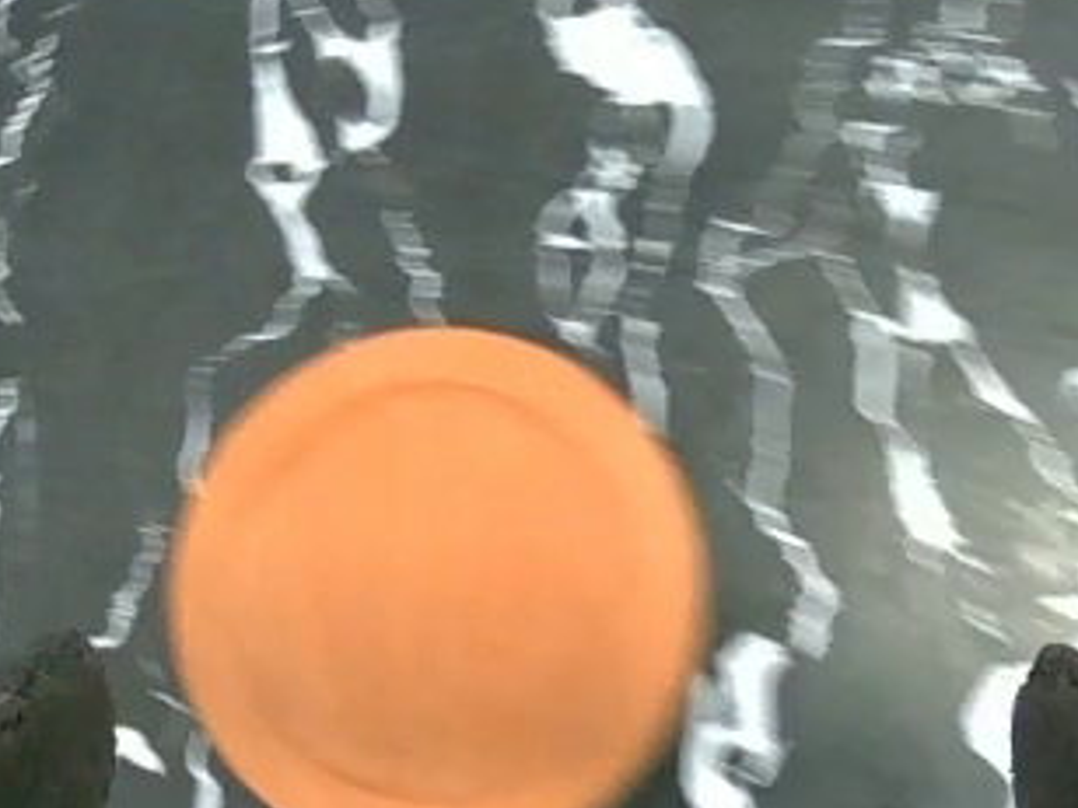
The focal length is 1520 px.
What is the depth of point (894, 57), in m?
0.259
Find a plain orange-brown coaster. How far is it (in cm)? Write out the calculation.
Pixel: (439, 585)
Opposite edges: (186, 505), (683, 685)
Size in the image = √((683 − 186)² + (685 − 505)²) = 529 px
Actual size ≈ 9.0 cm
Distance from the camera = focal length × actual size / size in the image = 1520 × 9.0 / 529 = 25.9 cm
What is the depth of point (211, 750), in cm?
26.2
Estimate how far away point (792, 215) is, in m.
0.258
